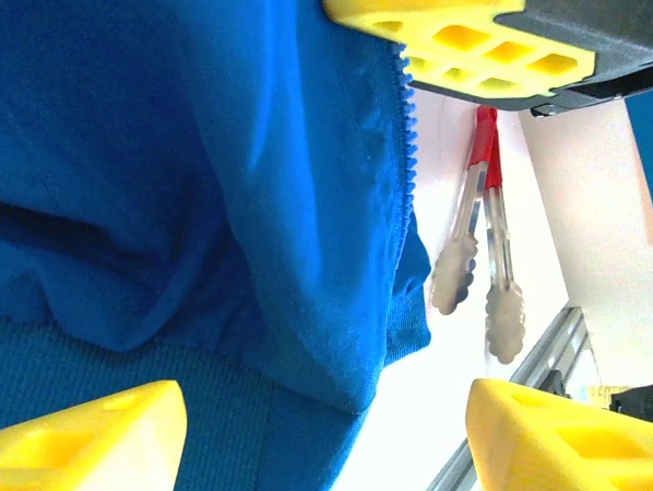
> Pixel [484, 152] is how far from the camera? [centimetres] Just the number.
44.6
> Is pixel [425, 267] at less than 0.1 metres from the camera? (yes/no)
No
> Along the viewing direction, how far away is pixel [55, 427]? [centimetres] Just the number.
7.2
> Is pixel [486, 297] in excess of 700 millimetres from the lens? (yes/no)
No
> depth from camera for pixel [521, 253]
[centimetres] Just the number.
53.0
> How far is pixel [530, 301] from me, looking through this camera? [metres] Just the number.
0.518
